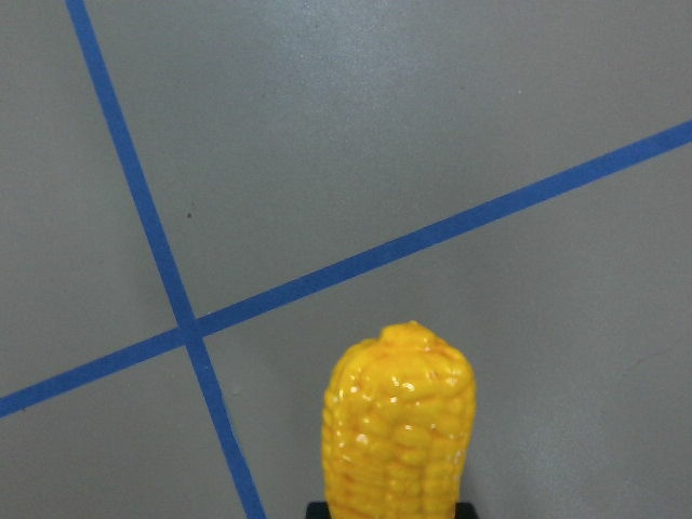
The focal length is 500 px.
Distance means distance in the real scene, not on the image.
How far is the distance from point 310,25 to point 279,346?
0.17m

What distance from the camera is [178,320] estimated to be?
0.868 ft

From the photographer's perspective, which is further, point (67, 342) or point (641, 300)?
point (67, 342)

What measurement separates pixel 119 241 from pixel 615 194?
10.14 inches

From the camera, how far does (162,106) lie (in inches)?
10.63

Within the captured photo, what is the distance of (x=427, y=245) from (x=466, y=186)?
0.04m

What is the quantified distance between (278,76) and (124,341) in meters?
0.16

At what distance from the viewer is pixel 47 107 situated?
27.7 cm

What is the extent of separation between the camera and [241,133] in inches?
10.43

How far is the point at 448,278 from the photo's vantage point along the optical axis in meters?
0.25

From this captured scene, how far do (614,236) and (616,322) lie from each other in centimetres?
4.2

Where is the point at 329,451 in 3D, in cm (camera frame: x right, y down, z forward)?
(-0.5, 5.8, 14.9)

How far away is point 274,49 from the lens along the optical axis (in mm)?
265

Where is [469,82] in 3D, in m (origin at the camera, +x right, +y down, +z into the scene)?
(0.063, -0.089, 0.254)

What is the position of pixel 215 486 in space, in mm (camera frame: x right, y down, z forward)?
(-68, 119, 259)

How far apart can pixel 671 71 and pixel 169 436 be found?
31.5 cm

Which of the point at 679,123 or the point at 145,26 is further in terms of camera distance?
the point at 145,26

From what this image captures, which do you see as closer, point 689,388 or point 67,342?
point 689,388

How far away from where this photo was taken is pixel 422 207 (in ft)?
0.83

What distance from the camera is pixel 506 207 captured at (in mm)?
250

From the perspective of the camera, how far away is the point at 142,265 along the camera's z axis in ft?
0.88
